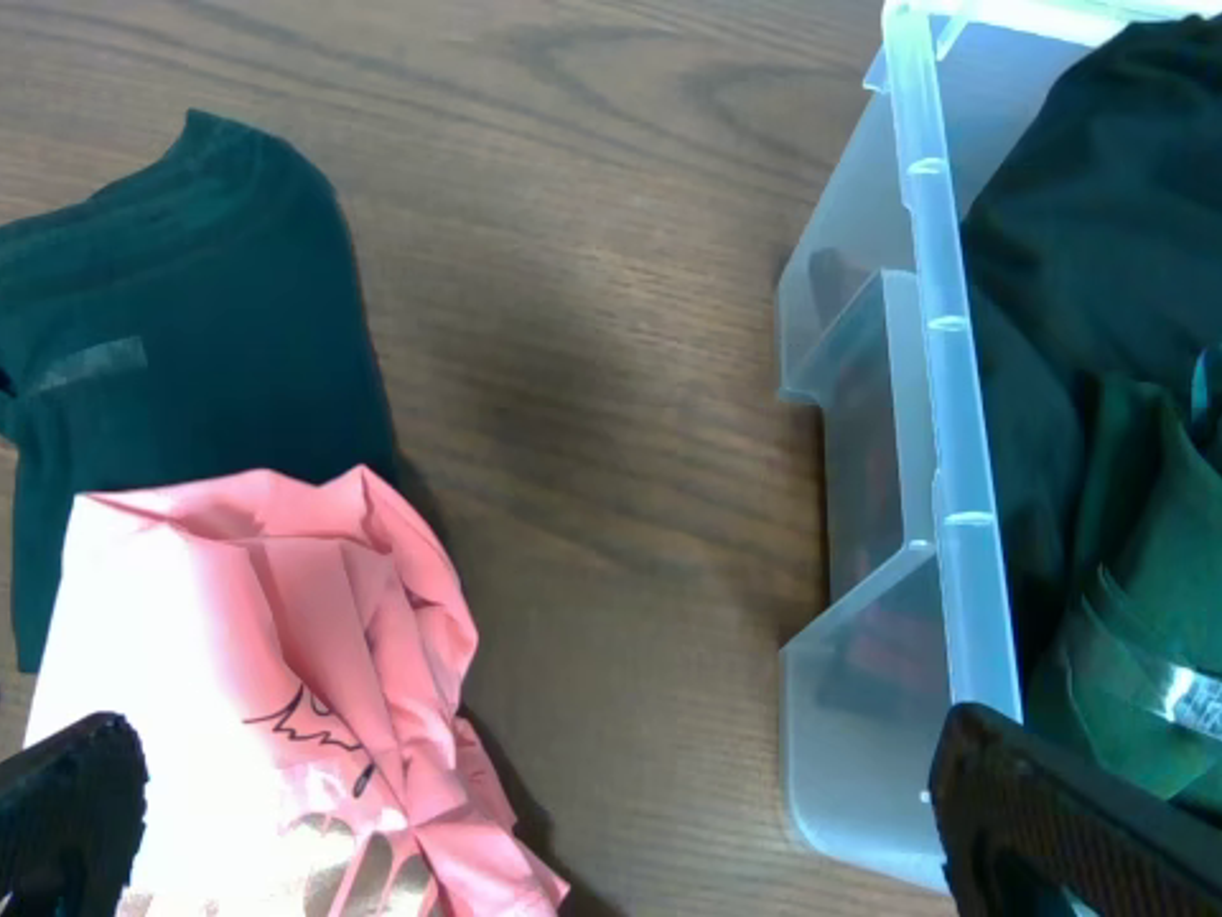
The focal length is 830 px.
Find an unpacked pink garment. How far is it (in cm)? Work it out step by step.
Pixel: (263, 625)
Opposite edges: (33, 699), (458, 691)
Size in the image = √((458 − 33)² + (699 − 691)²) = 425 px
Physical size ≈ 11.6 cm
Depth = focal length × physical size / size in the image = 830 × 11.6 / 425 = 22.7 cm
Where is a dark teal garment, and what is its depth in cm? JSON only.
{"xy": [154, 319], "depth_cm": 28.4}
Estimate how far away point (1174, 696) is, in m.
0.19
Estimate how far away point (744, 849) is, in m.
0.27
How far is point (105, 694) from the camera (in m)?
0.21
